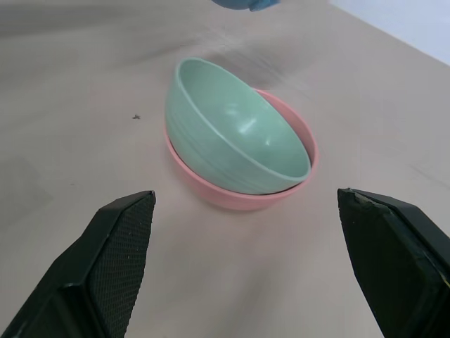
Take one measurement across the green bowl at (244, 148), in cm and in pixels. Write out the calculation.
Real size ≈ 11.0 cm
Edge pixels: (171, 85), (289, 187)
Size in pixels = √((289 - 171)² + (187 - 85)²) = 156 px
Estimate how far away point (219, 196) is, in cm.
20.4
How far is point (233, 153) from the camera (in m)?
0.174
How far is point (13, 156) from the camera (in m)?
0.225
